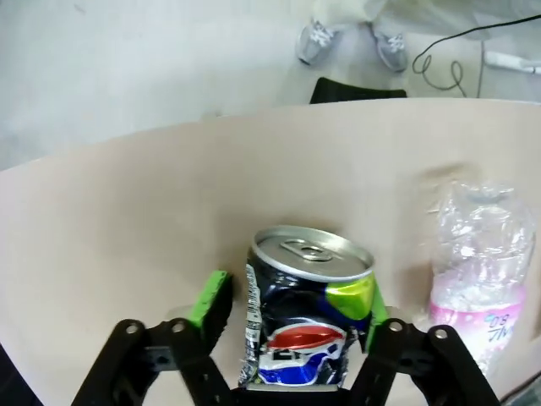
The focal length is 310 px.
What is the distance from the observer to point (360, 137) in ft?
0.436

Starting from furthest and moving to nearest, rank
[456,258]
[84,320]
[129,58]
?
[129,58]
[84,320]
[456,258]

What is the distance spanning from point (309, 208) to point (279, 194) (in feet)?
0.052

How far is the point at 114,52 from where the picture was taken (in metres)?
0.672

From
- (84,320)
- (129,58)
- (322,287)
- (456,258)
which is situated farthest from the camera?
(129,58)

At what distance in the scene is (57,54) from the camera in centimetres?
65.1

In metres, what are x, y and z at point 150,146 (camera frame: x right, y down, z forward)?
(-0.053, -0.027, 0.128)

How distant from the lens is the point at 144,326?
3.75 inches

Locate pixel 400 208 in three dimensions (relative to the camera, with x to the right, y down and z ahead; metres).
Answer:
(0.065, 0.000, 0.145)

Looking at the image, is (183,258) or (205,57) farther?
(205,57)

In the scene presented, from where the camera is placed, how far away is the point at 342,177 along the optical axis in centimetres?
13.8

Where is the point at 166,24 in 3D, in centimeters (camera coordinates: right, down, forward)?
(-26.7, -47.0, 65.8)

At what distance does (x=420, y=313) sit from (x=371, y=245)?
6.5 cm

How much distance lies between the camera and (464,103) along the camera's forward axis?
13.1 cm

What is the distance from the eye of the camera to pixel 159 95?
0.708 meters

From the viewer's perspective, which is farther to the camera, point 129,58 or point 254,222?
point 129,58

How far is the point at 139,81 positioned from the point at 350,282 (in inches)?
30.64

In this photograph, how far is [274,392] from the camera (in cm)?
8.0

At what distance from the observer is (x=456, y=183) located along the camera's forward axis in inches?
5.63

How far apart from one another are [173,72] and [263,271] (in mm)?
729

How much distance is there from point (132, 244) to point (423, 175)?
0.489 ft

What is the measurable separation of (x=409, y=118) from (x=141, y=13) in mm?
803
